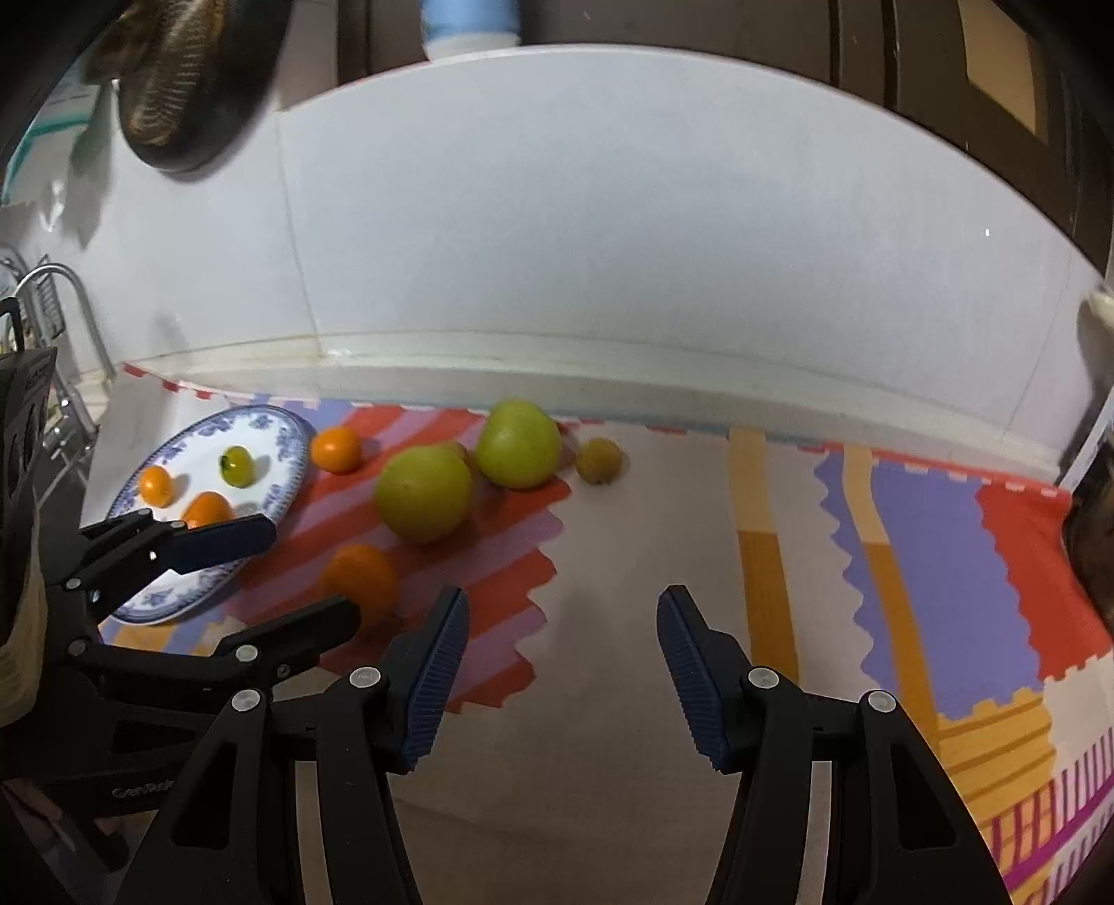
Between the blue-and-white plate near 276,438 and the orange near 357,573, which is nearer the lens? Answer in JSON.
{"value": "orange"}

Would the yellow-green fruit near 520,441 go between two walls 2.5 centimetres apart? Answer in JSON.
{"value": false}

